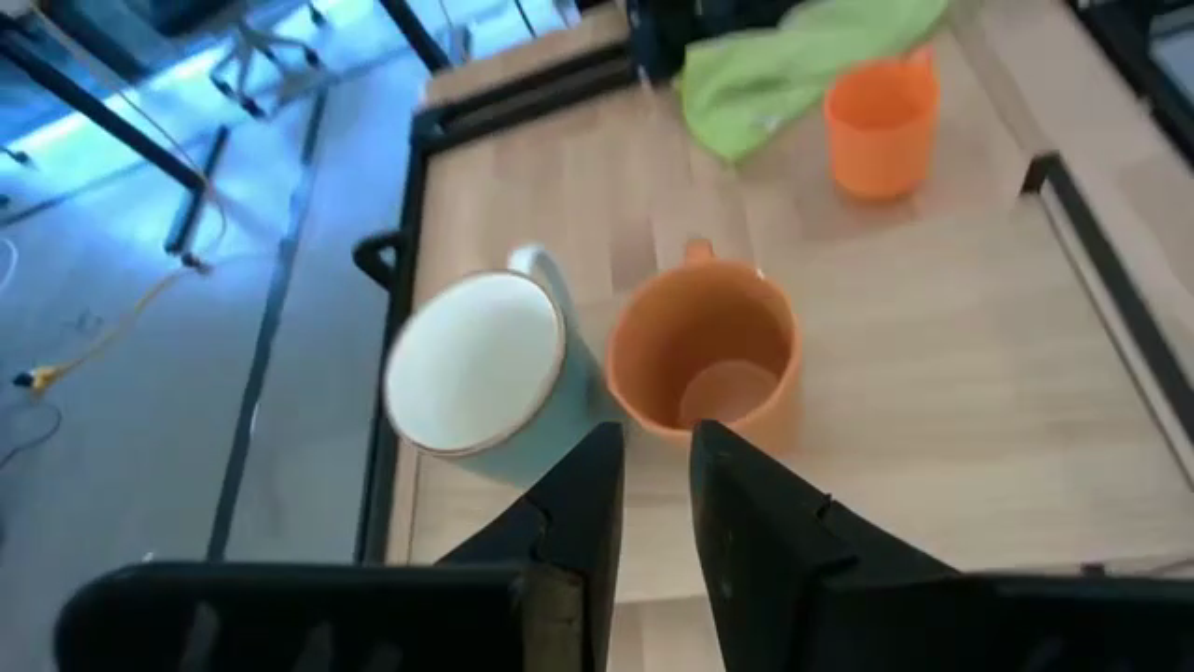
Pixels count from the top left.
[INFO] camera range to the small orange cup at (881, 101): 51 cm
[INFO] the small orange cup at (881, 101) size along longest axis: 11 cm
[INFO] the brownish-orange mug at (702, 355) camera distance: 34 cm
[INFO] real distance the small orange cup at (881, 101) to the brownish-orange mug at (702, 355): 33 cm
